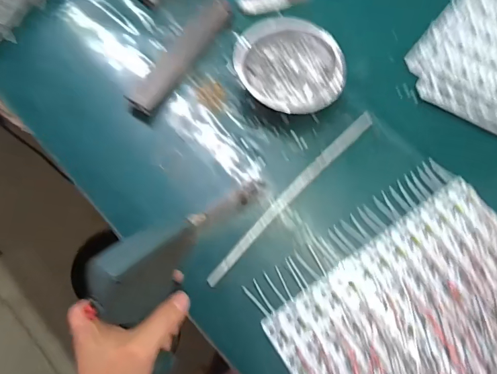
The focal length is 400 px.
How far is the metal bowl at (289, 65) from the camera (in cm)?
50.4
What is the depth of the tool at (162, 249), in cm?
33.7
